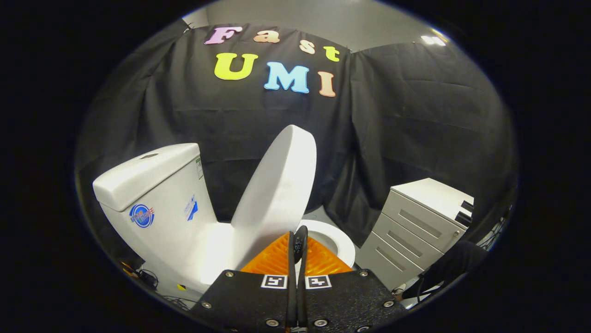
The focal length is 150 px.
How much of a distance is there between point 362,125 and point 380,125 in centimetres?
14.9

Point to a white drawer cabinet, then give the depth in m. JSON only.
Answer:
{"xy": [415, 226], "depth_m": 0.335}

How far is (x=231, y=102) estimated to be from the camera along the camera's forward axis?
0.79 m

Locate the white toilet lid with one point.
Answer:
[277, 184]

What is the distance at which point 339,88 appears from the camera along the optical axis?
1.12m

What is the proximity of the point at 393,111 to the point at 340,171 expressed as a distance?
725 mm

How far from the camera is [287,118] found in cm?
98.5

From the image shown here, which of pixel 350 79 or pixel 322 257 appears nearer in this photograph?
pixel 322 257

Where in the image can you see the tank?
(153, 194)

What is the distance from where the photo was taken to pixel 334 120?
3.829 feet

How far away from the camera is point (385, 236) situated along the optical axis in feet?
1.49

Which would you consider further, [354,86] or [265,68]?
[354,86]

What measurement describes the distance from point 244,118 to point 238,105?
11.3cm

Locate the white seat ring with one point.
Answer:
(339, 243)

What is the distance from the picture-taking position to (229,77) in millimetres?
736

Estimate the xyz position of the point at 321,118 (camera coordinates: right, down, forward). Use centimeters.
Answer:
(17.4, -48.4, 110.5)

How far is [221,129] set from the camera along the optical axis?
82.2 cm

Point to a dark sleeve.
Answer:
[453, 268]

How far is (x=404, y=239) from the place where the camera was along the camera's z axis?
14.46 inches

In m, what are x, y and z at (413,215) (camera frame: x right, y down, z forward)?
(0.351, 0.152, 0.351)

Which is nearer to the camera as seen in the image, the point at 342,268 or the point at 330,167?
the point at 342,268

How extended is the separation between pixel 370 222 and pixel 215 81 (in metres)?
1.69
